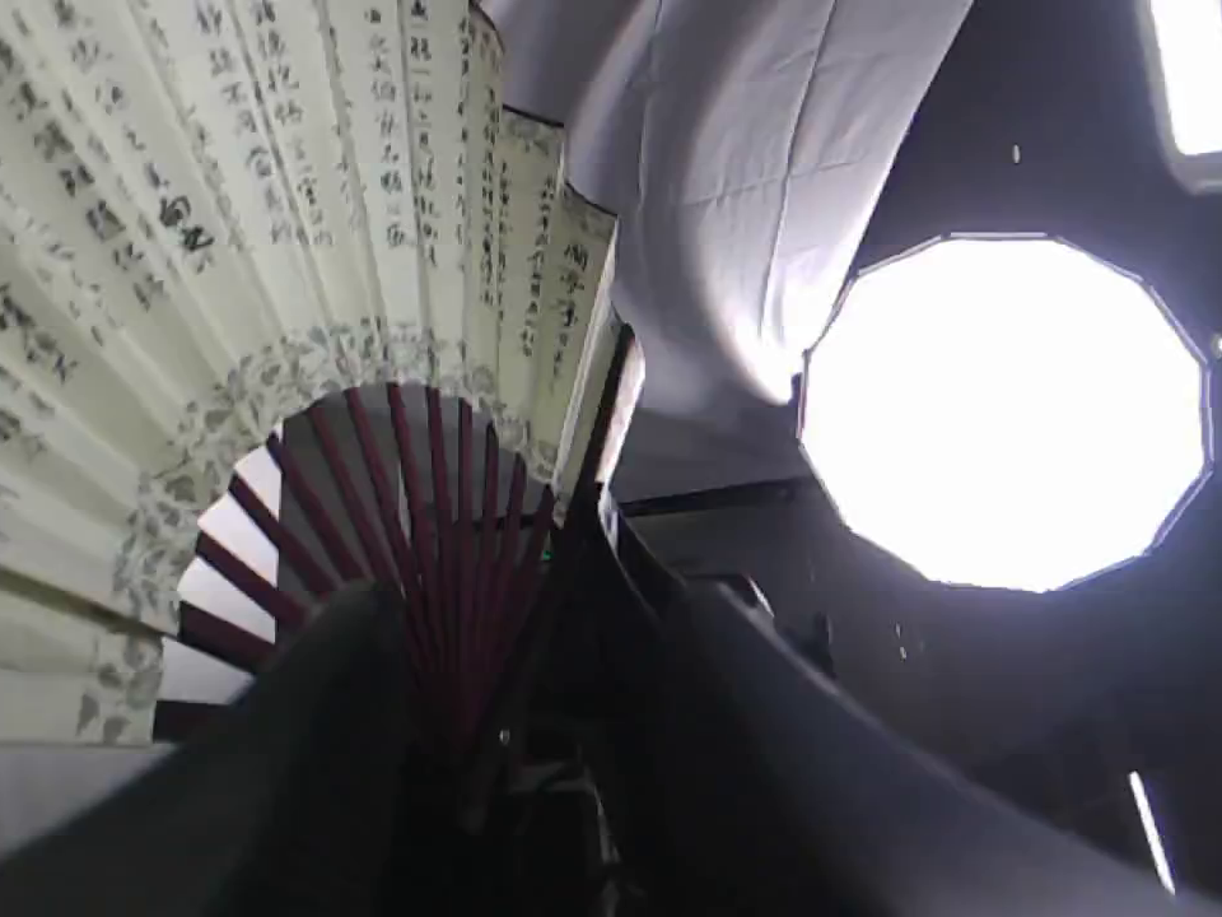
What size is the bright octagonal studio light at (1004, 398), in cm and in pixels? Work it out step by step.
Real size ≈ 81.6 cm
Edges: (1004, 237), (1004, 587)
Size in pixels = 587 − 237 = 350 px
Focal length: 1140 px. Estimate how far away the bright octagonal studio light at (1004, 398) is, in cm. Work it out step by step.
Distance = focal length × real size ÷ size in pixels = 1140 × 81.6 ÷ 350 = 265.8 cm
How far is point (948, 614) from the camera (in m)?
4.420
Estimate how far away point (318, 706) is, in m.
0.089
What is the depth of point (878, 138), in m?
2.050
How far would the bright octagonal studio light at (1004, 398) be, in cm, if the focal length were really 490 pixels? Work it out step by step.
Distance = focal length × real size ÷ size in pixels = 490 × 81.6 ÷ 350 = 114.2 cm
